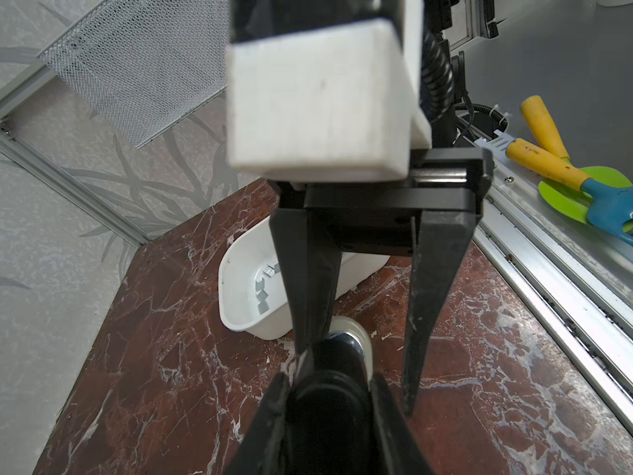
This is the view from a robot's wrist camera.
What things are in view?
A black gripper with a white block-shaped part, a white tub, yellow-handled tools, metal rails and a mesh panel over a reddish marbled surface.

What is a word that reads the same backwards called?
It is called a palindrome.

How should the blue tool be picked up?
Grip it firmly around the middle of its handle and lift it clear of the other tools beside it.

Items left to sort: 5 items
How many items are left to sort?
There are 5 items left to sort.

The point at 71,266 and the point at 116,458: which one is nearer to the camera?
the point at 116,458

Tell me whether the point at 628,373 is closer to the camera than the point at 232,225.
yes

What's the depth to the white tub at 236,263? [inches]
approx. 16.7in

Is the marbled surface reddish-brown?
Yes, it is.

Need depth of the point at 242,426 from the camera. [inches]
approx. 12.2in

